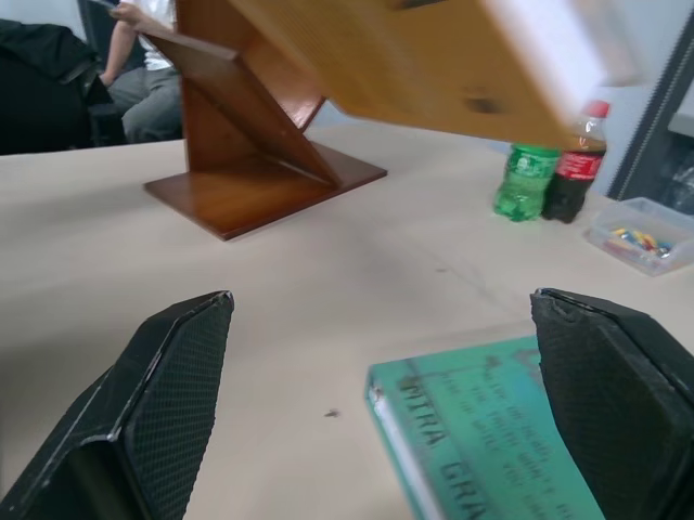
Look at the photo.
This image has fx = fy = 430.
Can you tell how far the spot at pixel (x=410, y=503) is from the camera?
0.229 m
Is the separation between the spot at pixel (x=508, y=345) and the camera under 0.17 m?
No
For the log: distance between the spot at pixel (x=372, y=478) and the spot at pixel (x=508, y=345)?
0.134 m
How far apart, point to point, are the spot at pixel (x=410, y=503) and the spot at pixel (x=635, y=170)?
0.755 m
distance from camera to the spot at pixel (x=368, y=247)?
0.445 m
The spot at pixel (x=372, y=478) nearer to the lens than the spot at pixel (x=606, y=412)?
No
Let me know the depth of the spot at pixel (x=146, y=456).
0.062 m
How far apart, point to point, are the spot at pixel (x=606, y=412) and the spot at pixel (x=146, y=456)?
0.074 m
